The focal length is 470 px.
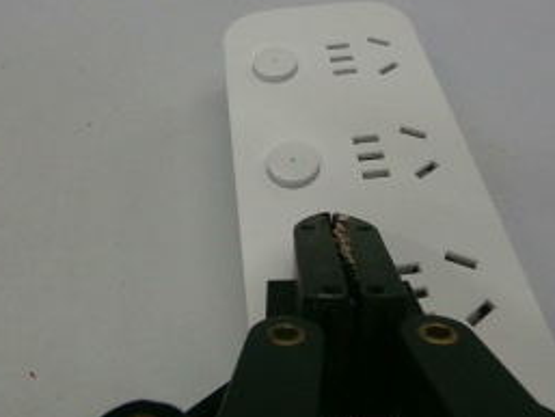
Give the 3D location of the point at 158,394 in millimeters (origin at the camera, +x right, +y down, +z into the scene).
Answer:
(-33, 51, 131)

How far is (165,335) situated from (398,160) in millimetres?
85

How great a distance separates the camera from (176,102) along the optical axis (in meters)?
0.19

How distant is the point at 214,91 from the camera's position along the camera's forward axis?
0.19m

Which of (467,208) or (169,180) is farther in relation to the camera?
(169,180)

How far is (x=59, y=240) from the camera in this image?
0.517ft

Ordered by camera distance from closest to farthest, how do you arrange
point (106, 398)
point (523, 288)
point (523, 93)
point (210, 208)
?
point (523, 288)
point (106, 398)
point (210, 208)
point (523, 93)

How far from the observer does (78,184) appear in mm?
169

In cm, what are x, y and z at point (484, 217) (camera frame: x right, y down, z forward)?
(5.4, 0.2, 12.0)

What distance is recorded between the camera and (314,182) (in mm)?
129

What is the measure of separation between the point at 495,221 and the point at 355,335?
0.07 metres

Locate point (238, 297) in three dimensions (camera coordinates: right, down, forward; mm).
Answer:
(-12, 27, 145)

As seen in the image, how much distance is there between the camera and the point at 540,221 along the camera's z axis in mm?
156

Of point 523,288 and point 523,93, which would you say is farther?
point 523,93

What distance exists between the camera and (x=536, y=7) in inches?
8.49

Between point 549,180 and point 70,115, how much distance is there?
0.18 metres

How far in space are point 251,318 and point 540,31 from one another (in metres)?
0.20

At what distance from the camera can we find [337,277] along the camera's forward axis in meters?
0.07

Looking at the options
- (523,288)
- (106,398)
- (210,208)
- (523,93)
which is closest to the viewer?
(523,288)

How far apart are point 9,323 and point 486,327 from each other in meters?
0.13

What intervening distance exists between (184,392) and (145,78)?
0.418 ft

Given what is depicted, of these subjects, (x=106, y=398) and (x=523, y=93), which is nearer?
(x=106, y=398)

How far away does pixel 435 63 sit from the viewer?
0.20 metres
